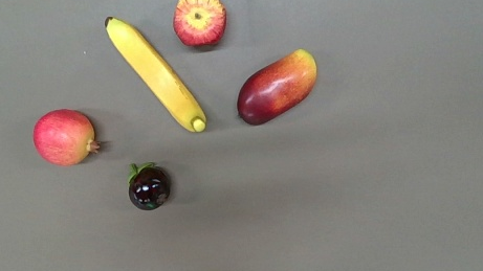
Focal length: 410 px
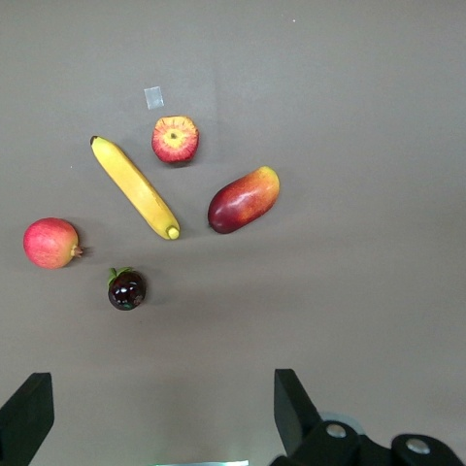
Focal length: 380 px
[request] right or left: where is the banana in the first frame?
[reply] Left.
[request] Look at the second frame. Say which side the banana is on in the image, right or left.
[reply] Left.
